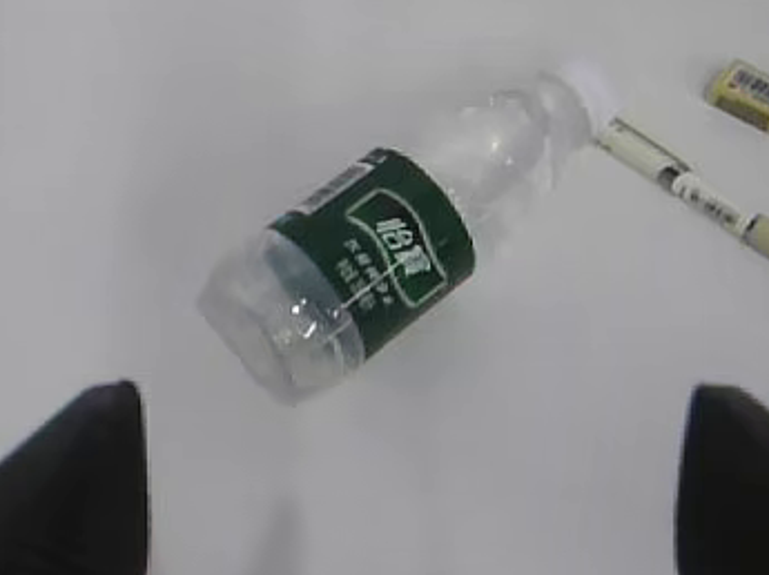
<question>Counting pixel columns from the left edge, does the yellow eraser come before the middle column?
(a) yes (b) no</question>
<answer>(b)</answer>
<question>Which way in the image would the bottle @ column 371, row 252 need to slide to cover the yellow eraser, left or right?
(a) left (b) right</question>
<answer>(b)</answer>
